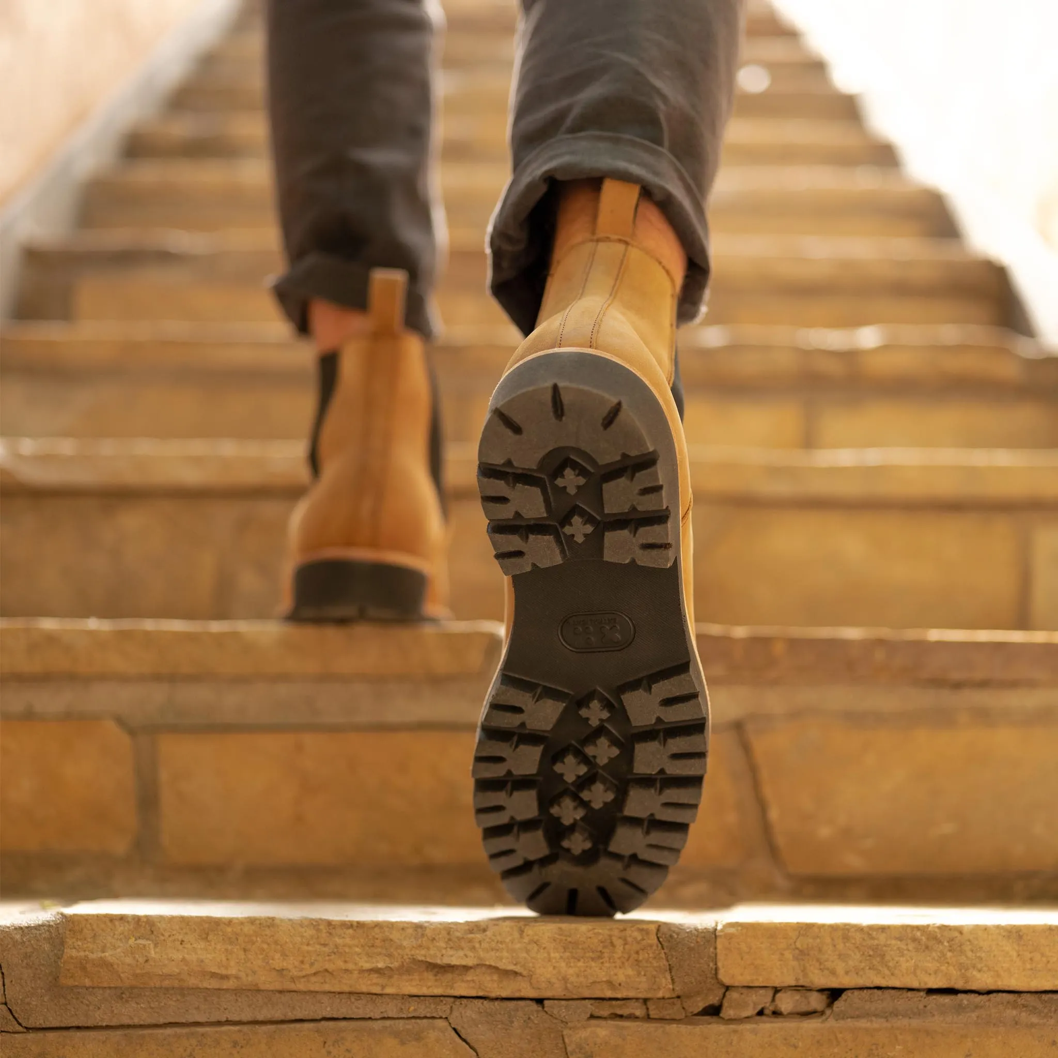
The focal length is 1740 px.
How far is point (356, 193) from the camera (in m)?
1.201
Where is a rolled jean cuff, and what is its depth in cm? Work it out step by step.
Position in the image: (580, 164)
Edge pixels: (489, 240), (694, 189)
Apparent span = √((694 − 489)² + (240 − 189)²) = 211 px
Physical span ≈ 11.5 cm
Depth = focal length × physical span ÷ apparent span = 1740 × 11.5 ÷ 211 = 94.8 cm
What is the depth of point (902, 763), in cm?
115.4
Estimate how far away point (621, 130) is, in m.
0.931
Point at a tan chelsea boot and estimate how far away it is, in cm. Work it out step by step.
Position in the image: (595, 577)
Edge pixels: (584, 910), (605, 180)
Apparent span = √((605 − 584)² + (910 − 180)²) = 730 px
Physical span ≈ 38.2 cm
Depth = focal length × physical span ÷ apparent span = 1740 × 38.2 ÷ 730 = 91.1 cm
